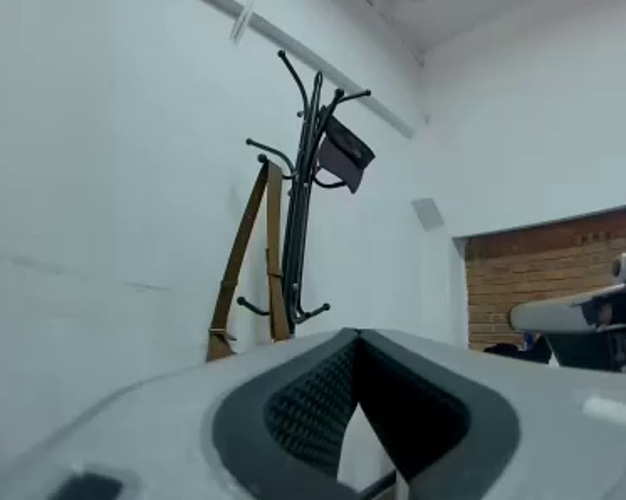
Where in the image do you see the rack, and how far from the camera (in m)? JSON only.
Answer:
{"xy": [304, 200], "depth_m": 0.626}

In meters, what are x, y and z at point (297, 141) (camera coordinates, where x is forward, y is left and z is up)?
(0.986, 0.072, 0.442)

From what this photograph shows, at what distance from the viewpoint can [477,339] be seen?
133.9 centimetres

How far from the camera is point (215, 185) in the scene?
0.79 metres

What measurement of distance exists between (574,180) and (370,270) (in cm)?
122.9

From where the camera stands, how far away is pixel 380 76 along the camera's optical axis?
1316 millimetres

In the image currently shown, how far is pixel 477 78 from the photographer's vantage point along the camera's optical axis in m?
1.33

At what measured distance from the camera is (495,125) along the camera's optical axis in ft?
4.01

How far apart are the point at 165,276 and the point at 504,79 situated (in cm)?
214.8

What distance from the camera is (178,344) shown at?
688 millimetres

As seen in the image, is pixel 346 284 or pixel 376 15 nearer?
pixel 346 284

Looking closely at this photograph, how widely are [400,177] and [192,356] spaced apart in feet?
4.42

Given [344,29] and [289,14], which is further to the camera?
[344,29]

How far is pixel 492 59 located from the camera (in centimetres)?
123.5

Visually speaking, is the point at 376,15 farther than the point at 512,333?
Yes

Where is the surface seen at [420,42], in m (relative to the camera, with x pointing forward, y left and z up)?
(1.672, -0.913, 1.858)

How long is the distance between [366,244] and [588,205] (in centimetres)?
120.8

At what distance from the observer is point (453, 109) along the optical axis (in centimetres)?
146.2
